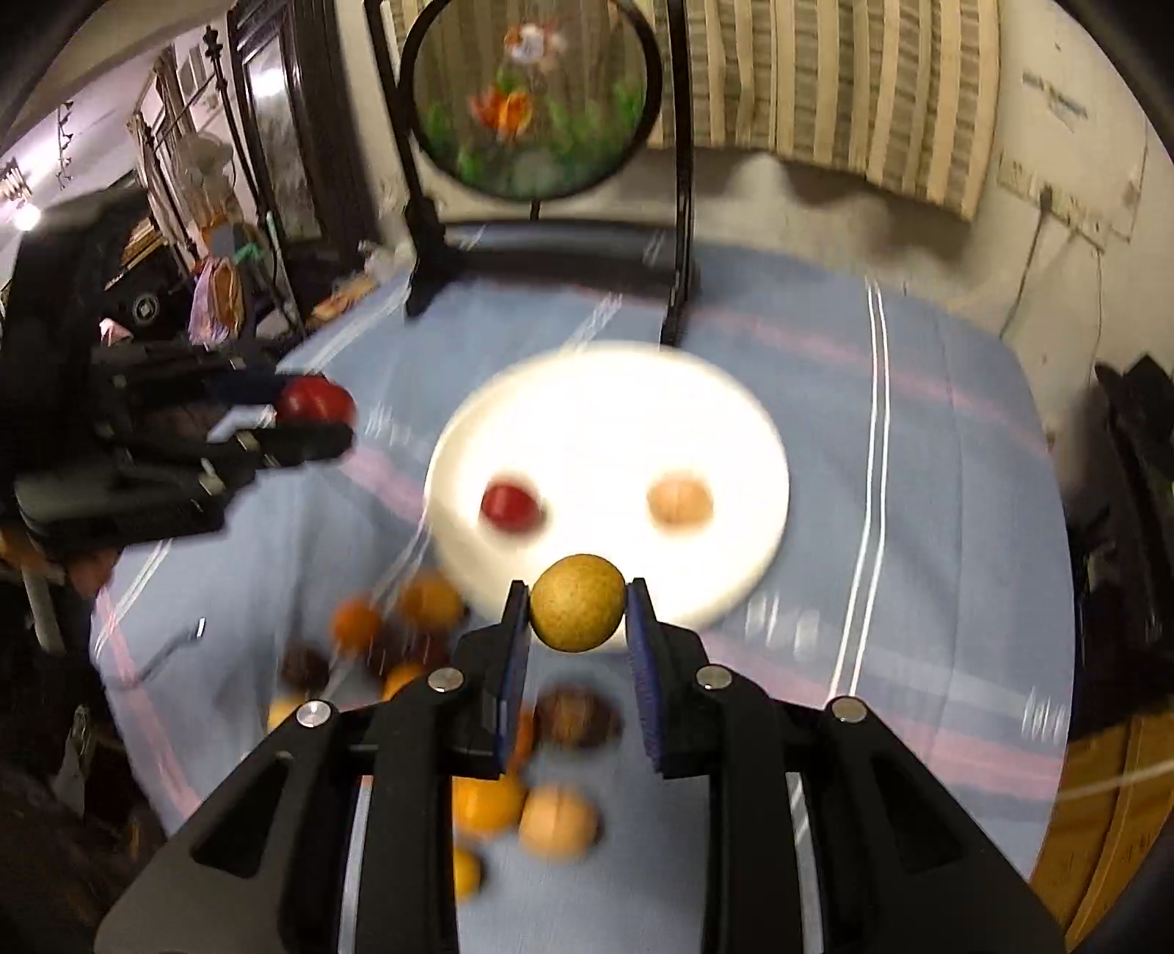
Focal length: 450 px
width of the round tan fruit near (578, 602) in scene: 2.3 centimetres.
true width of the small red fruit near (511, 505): 4.3 centimetres.
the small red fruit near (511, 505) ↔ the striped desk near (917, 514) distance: 29.8 centimetres.
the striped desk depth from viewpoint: 27.0 centimetres.
